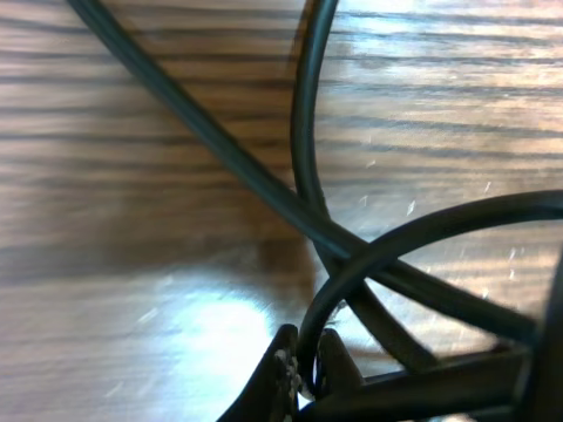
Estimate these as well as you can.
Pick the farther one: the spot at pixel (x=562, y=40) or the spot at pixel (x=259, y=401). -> spot at pixel (x=562, y=40)
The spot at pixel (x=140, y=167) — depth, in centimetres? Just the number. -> 8.9
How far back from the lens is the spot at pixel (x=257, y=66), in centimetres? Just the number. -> 8.2
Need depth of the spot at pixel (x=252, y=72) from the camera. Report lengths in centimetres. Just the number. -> 8.3
